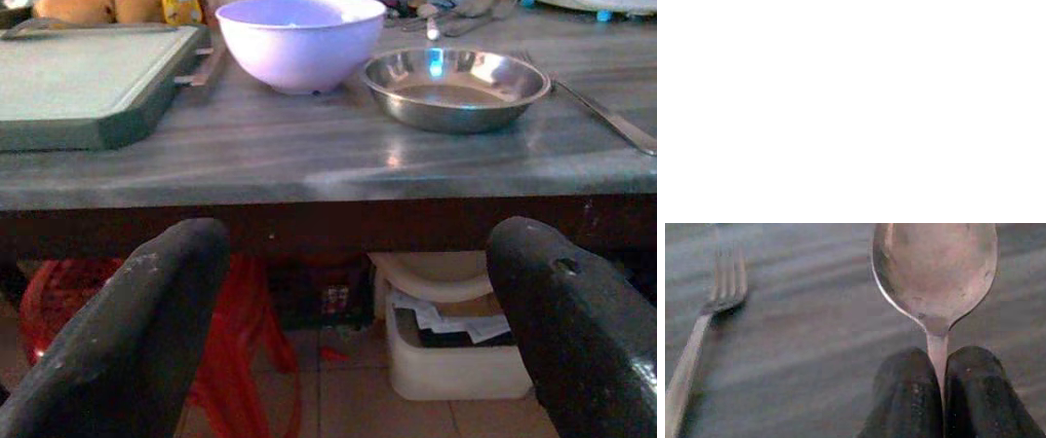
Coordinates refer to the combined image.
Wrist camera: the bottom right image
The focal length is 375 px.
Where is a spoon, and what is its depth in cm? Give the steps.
Pixel: (934, 229)
Endpoints: (872, 250), (986, 291)
Apparent size = sqrt((986 - 872)^2 + (291 - 250)^2) = 121 px
Real size: about 4.0 cm
Depth = focal length * real size / apparent size = 375 * 4.0 / 121 = 12.4 cm
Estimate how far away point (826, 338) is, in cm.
16.4
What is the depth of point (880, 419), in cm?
7.1
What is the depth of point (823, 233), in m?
0.268
